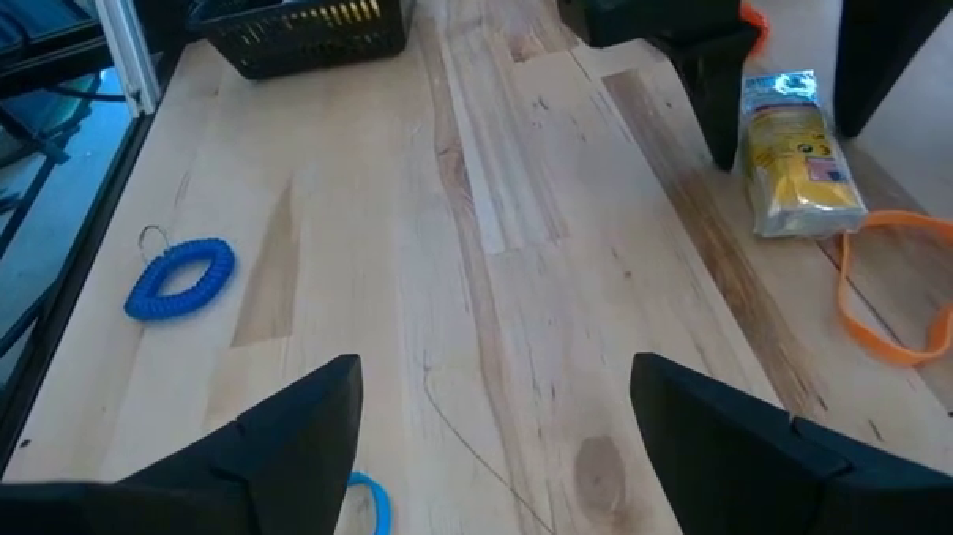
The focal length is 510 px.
For a grab at the centre of this view, which way should the robot correct to get the blue coil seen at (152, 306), left or right?
A: right B: left
B
Starting from the middle of the photo, should the arm slide left or right to touch the blue coil?
A: right B: left
B
